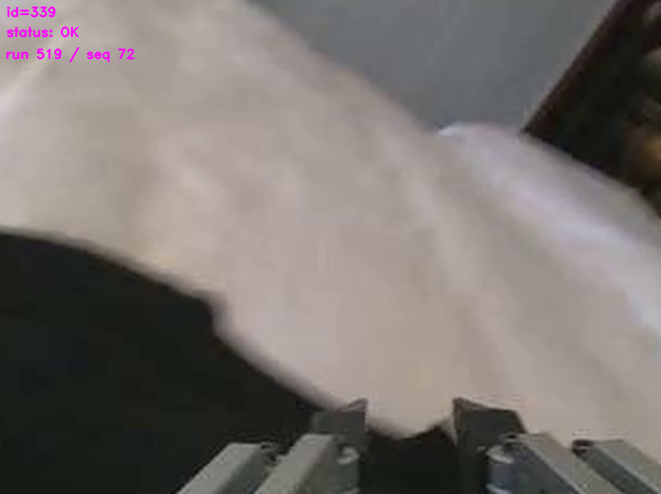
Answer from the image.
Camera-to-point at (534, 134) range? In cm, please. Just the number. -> 374.6
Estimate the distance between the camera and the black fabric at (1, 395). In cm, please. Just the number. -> 28.0
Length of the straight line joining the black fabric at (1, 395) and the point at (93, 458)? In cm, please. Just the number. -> 3.6
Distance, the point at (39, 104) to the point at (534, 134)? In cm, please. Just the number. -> 344.1
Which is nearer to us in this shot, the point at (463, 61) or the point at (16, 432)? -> point at (16, 432)
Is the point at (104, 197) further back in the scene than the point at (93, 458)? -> yes
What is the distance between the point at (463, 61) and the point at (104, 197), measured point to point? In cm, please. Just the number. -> 332.9
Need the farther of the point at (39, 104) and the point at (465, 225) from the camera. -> point at (465, 225)
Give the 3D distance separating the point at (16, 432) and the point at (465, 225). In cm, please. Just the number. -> 70.2
